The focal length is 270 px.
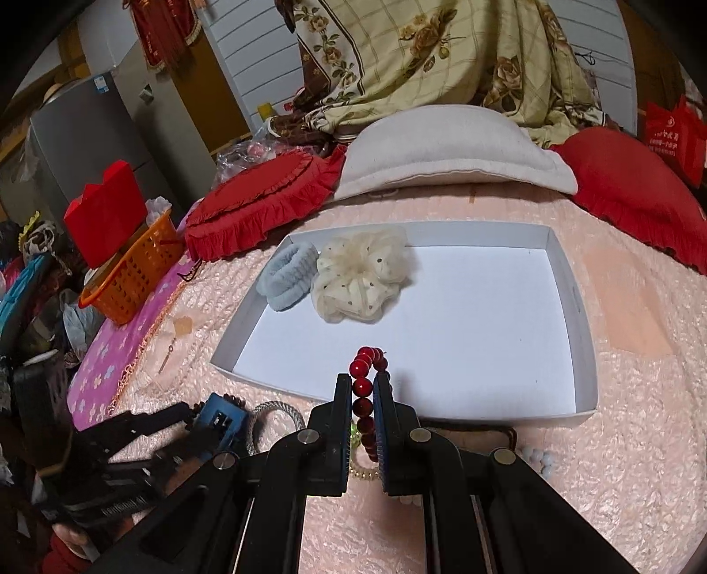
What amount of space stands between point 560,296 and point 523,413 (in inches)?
4.91

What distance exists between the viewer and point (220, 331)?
317 millimetres

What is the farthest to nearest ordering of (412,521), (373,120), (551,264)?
(373,120) > (551,264) > (412,521)

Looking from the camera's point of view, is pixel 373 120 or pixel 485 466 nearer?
pixel 485 466

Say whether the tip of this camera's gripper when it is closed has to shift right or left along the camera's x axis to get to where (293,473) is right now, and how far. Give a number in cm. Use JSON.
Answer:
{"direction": "left", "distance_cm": 1.7}

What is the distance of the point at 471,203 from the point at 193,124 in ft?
4.979

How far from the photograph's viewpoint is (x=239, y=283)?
38.0 centimetres

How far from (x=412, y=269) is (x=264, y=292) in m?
0.165

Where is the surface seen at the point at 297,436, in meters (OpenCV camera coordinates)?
(-0.018, 0.038, 0.077)

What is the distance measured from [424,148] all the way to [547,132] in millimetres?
622

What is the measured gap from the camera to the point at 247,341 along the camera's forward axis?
0.292m

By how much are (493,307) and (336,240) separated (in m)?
0.189

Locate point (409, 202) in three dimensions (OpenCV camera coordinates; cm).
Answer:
(8.1, -16.9, 38.6)

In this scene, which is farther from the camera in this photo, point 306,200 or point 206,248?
point 206,248

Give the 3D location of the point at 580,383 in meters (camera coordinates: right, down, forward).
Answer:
(0.172, 0.053, 0.151)

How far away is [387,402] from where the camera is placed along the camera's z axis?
0.096 m

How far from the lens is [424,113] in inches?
14.41

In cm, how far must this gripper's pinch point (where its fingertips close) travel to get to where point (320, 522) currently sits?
12.1

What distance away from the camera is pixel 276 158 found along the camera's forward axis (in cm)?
49.4

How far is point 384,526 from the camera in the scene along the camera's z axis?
0.142 meters

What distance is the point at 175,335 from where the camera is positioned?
35.1 centimetres

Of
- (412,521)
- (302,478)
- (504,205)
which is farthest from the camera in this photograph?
(504,205)

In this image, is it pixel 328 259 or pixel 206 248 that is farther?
pixel 206 248

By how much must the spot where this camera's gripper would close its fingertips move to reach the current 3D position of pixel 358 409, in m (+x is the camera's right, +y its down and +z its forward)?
(0.000, 0.006, -0.015)

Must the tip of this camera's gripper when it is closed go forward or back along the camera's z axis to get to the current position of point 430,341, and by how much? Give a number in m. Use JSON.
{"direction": "forward", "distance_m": 0.098}

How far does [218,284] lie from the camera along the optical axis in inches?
15.76

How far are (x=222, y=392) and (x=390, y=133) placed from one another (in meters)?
0.446
